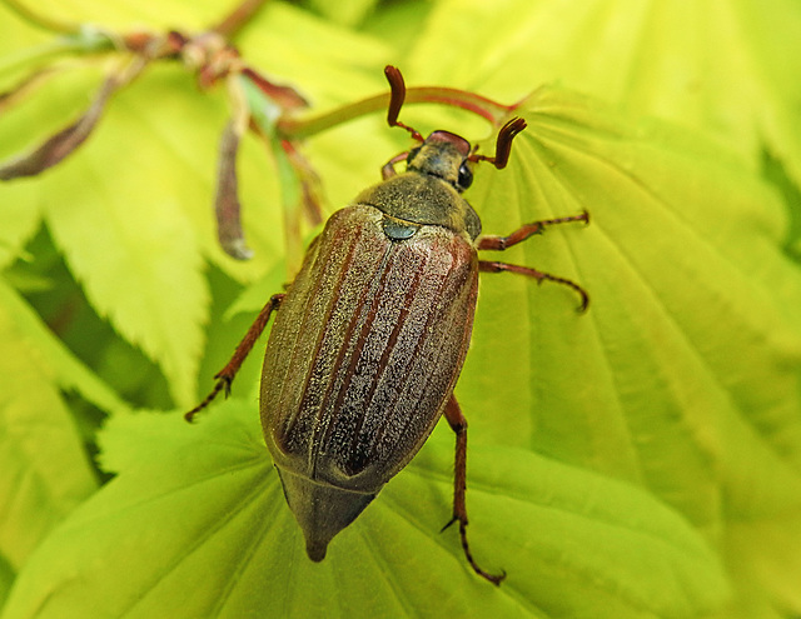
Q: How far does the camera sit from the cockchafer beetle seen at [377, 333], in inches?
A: In camera coordinates, the cockchafer beetle seen at [377, 333] has a depth of 2.5in.
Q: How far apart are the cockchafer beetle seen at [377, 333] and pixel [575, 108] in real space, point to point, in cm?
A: A string stretched from the cockchafer beetle seen at [377, 333] to pixel [575, 108] would measure 1.9cm.
